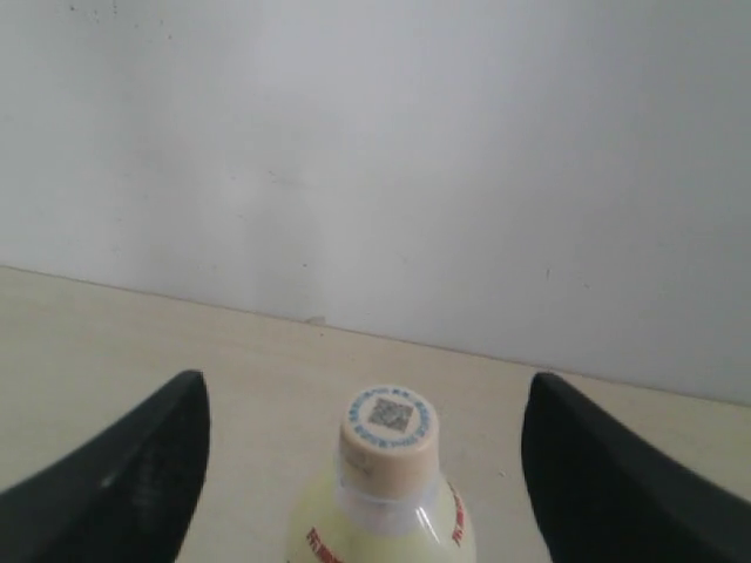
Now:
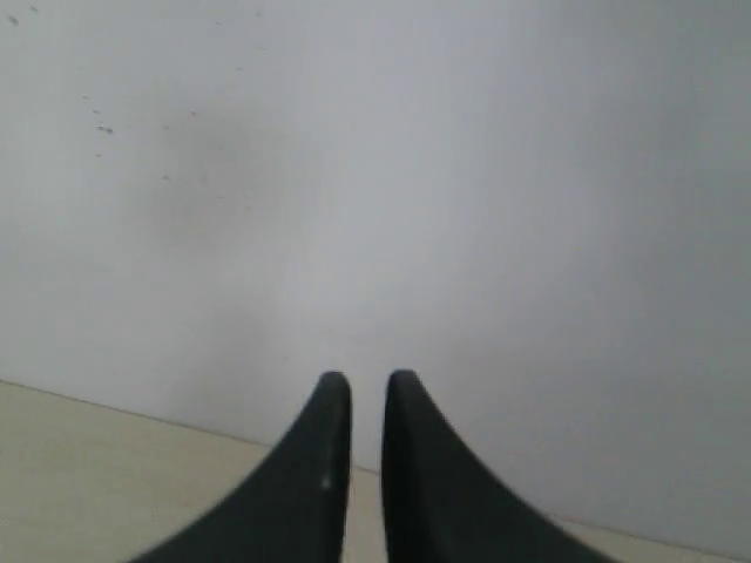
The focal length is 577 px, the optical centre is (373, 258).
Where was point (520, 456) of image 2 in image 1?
[492, 300]
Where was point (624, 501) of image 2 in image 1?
[604, 340]
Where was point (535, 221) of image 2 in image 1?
[500, 19]
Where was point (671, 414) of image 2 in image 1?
[657, 243]
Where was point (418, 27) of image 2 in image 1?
out of view
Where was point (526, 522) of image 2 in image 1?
on the gripper
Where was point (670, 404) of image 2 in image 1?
[656, 231]
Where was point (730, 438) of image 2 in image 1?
[722, 265]
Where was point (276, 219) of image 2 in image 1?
[203, 43]
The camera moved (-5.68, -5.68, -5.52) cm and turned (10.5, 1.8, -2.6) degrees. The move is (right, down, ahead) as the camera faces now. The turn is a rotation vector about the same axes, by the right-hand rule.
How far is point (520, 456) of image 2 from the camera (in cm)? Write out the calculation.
Match in image 1: (492, 300)
Lens distortion: small
Corrected for the turn = (492, 300) rotated by (-10.5, -1.8, 2.6) degrees = (472, 414)
Parallax in x = 472 - 520 = -48 px
Pixels from centre = 472 - 373 = 99 px
Depth = (focal length × move right - pixels from centre × move ahead) / parallax = (577 × (-5.68) - 99 × (-5.52)) / (-48) = (-3277.36 - (-546.48)) / (-48) = -2730.88 / (-48) = 56.9 cm
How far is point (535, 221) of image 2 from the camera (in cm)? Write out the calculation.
Match in image 1: (500, 19)
Lens distortion: small
Corrected for the turn = (500, 19) rotated by (-10.5, -1.8, 2.6) degrees = (482, 142)
Parallax in y = 142 - 221 = -79 px
Pixels from centre = 142 - 258 = -116 px
Depth = (focal length × move down - pixels from centre × move ahead) / parallax = (577 × (-5.68) - (-116) × (-5.52)) / (-79) = (-3277.36 - 640.32) / (-79) = -3917.68 / (-79) = 49.6 cm
